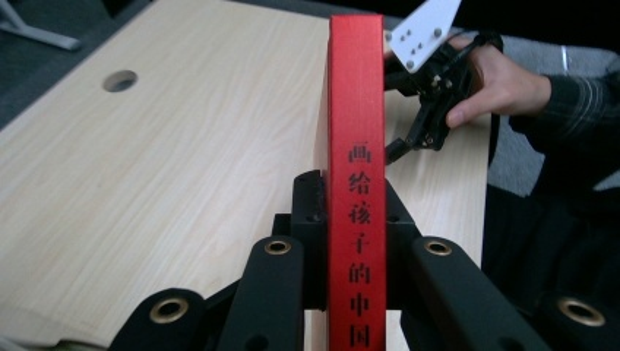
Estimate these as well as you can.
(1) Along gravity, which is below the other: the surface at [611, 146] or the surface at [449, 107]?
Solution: surface at [611, 146]
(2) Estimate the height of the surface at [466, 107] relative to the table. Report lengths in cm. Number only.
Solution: 8.8
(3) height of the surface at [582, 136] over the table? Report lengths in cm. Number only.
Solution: 3.7
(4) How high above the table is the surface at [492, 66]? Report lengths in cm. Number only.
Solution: 10.1
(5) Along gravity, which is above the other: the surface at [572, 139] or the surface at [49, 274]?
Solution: surface at [572, 139]
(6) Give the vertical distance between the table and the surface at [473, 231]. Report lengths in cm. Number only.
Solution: 0.0
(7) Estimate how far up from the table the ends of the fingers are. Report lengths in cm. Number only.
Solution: 20.9
